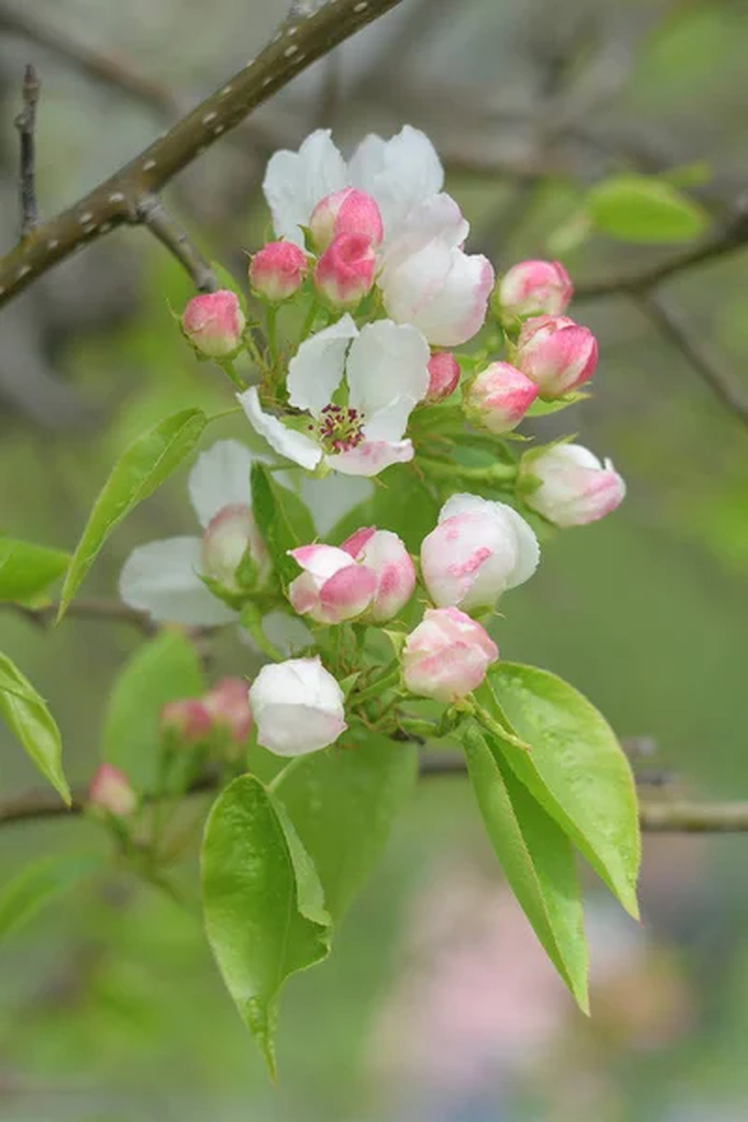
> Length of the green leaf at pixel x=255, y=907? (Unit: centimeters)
5.1
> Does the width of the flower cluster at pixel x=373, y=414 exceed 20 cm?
no
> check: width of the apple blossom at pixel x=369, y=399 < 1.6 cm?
no
